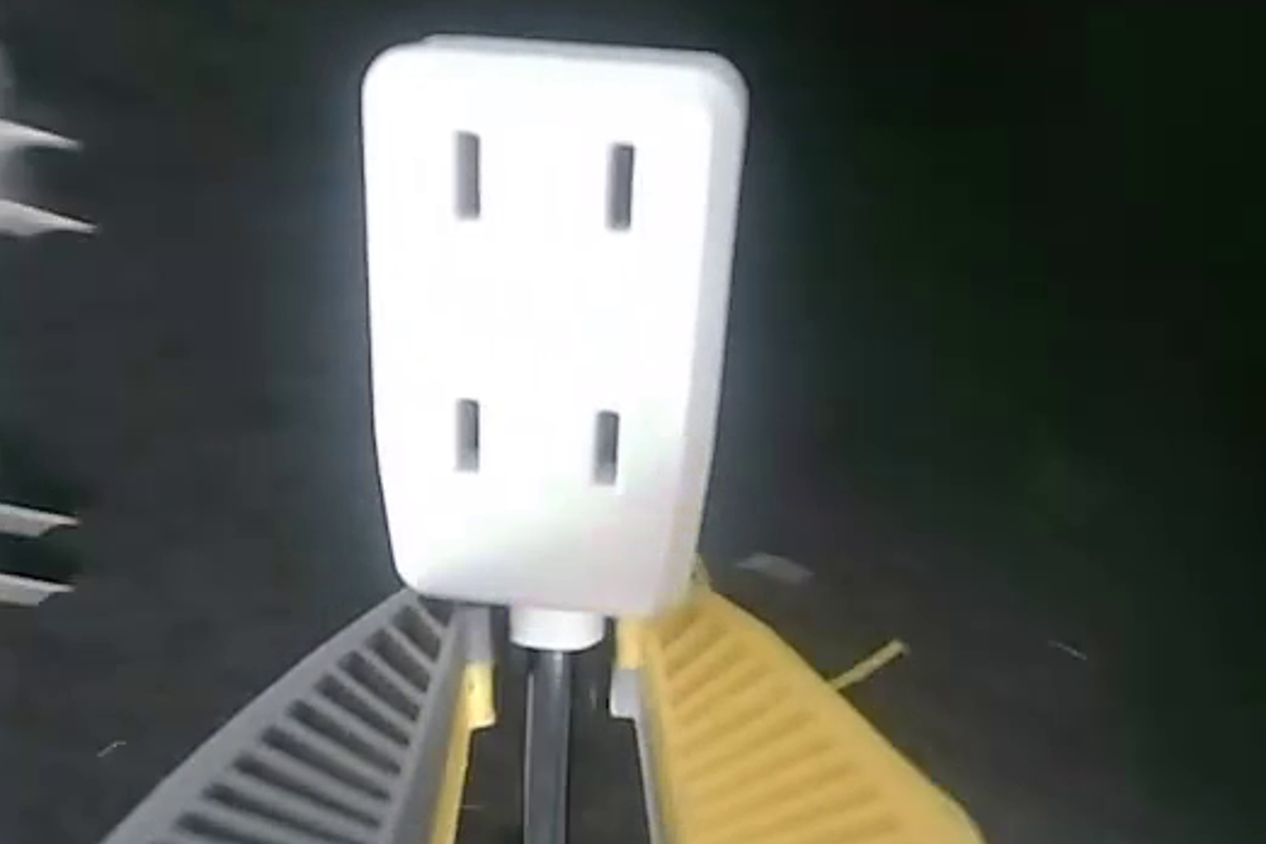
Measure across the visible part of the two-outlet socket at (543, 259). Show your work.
Actual span ~ 5.7 cm
Edges: (520, 608), (558, 44)
Span in pixels = sqrt((558 - 520)**2 + (608 - 44)**2) = 565 px
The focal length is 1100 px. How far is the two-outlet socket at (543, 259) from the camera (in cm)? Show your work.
Distance from the camera = focal length * actual span / span in pixels = 1100 * 5.7 / 565 = 11.1 cm
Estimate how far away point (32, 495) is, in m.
0.173
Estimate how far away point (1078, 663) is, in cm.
14.9
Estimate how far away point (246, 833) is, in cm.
8.4
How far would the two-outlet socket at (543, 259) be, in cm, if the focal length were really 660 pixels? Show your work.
Distance from the camera = focal length * actual span / span in pixels = 660 * 5.7 / 565 = 6.7 cm
